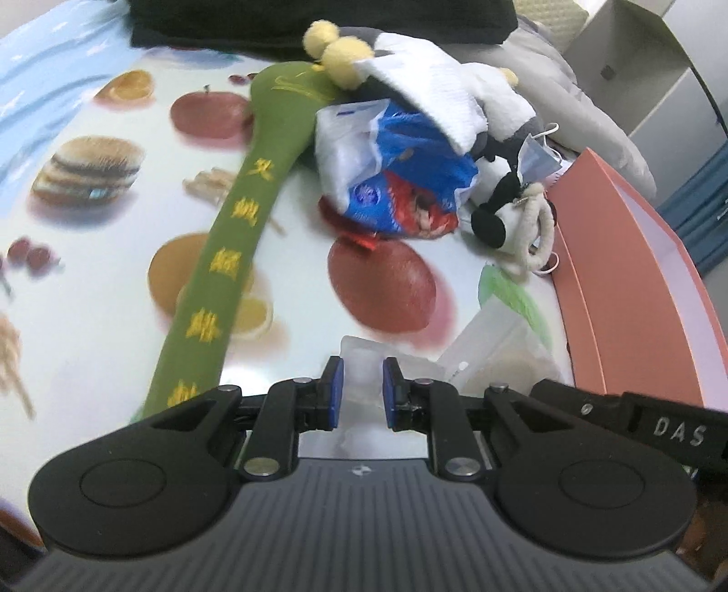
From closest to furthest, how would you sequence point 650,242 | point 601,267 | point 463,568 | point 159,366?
point 463,568 < point 159,366 < point 601,267 < point 650,242

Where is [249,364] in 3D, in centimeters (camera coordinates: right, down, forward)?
(-6.1, 4.1, 17.1)

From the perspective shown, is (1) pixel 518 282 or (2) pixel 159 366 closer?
(2) pixel 159 366

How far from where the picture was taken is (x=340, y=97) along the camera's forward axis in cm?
26.3

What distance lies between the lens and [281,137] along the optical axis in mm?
225

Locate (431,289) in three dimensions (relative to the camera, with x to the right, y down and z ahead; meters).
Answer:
(0.051, 0.002, 0.253)

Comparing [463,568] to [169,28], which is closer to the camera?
[463,568]

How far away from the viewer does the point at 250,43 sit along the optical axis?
333 millimetres

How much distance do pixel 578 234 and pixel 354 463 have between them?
36.2 cm

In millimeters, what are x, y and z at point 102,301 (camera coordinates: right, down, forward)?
(-147, 9, 150)

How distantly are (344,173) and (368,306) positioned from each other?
8.9 centimetres

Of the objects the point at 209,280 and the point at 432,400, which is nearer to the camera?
the point at 432,400

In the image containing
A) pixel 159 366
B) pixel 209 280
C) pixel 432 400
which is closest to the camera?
pixel 432 400

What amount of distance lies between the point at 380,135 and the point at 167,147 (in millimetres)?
171

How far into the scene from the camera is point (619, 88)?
4.443 ft

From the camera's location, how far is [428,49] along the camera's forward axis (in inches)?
10.88

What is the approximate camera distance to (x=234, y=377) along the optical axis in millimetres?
164

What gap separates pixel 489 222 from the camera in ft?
0.96

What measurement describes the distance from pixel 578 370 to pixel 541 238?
13.1 centimetres

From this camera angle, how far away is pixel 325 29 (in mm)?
285

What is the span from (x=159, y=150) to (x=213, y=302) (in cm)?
16.2

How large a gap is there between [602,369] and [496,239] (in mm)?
156

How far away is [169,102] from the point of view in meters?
0.25
